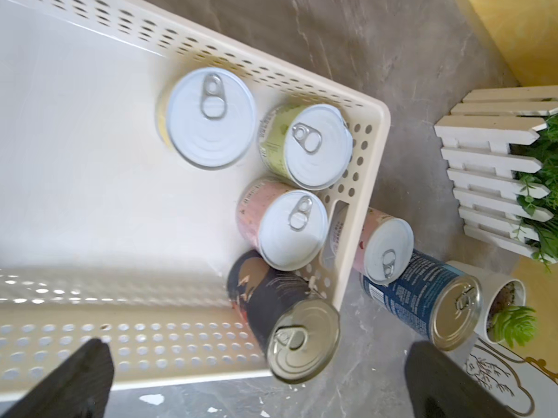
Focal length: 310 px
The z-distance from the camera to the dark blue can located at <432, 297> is 33.8 cm.
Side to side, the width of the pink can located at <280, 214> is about 9.3 cm.
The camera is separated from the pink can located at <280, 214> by 29.1 cm.
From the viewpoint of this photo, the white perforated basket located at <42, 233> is 26.6 cm away.
